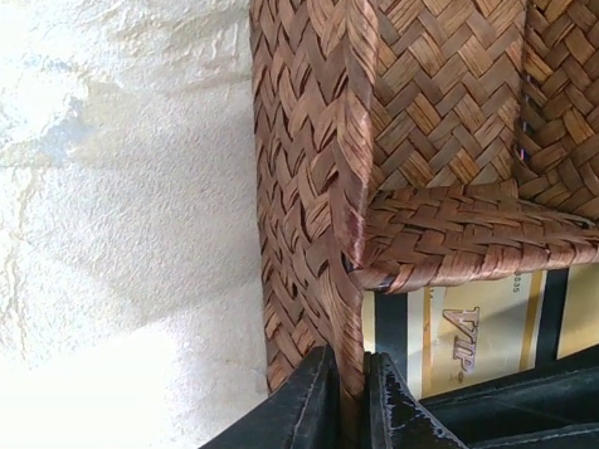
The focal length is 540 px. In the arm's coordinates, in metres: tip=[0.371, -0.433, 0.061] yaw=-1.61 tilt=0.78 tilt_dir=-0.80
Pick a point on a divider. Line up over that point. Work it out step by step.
Divider: at (545, 223)
Going straight down, the gripper lands at: (282, 307)
Gap right in the image ≈ 0.058 m
Gap up in the image ≈ 0.033 m
Image right, in the arm's axes = (cos(yaw), sin(yaw)) = (cos(-1.61), sin(-1.61)) = (-0.039, -0.999)
Image up, in the arm's axes = (-sin(yaw), cos(yaw)) = (0.999, -0.039)
Move = gap right · image right + gap up · image up = 0.058 · (-0.039, -0.999) + 0.033 · (0.999, -0.039) = (0.031, -0.059) m
Target = tip + move = (0.371, -0.433) + (0.031, -0.059) = (0.402, -0.492) m
Distance to move = √(0.031² + (-0.059)²) = 0.067 m
Lined up before moving (within 0.02 m)? 0.067 ≥ 0.02, so no
